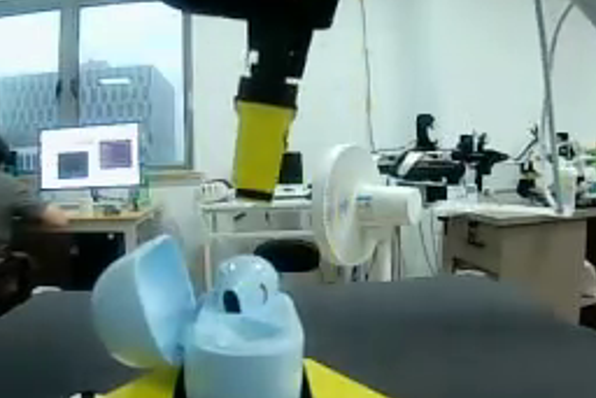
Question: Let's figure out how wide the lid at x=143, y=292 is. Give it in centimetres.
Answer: 2.3 centimetres

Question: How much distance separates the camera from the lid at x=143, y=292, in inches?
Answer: 4.0 inches

